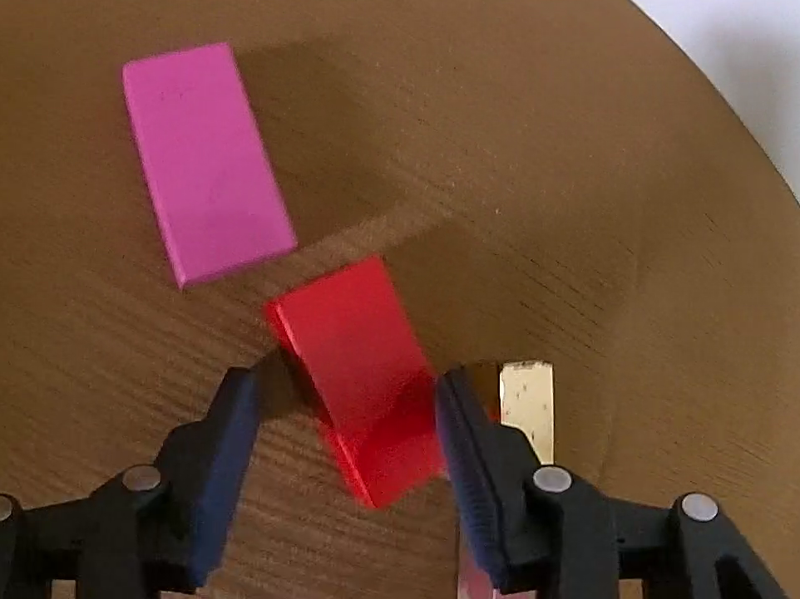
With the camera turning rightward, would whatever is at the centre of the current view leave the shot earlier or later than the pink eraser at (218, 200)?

Later

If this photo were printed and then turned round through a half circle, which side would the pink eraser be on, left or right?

Right

